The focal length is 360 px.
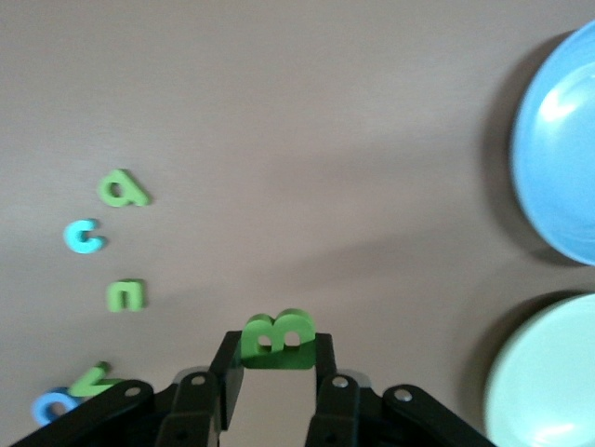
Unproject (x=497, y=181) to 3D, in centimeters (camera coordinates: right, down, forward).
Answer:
(16.5, -3.9, 29.9)

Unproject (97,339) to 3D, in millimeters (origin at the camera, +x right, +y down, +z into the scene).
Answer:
(-162, 89, 284)

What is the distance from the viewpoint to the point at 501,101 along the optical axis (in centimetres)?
29.0

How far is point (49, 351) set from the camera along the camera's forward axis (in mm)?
281

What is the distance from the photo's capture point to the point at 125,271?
0.278m

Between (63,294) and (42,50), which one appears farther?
(63,294)

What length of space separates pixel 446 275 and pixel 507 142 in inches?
4.73

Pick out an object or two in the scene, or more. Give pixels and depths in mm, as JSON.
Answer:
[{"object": "green letter", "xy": [276, 338], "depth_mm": 150}]

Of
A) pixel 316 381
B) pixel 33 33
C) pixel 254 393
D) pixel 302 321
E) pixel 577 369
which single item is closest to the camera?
pixel 316 381

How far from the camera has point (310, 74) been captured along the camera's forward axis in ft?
0.890

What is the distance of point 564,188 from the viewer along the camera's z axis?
30.1cm

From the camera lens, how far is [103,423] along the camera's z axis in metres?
0.095

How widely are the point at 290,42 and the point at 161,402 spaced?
9.80 inches

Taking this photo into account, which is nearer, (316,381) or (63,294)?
(316,381)

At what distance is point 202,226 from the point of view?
280 millimetres

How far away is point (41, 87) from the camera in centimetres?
25.3

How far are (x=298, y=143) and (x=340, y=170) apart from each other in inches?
1.53

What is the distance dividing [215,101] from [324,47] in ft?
0.301
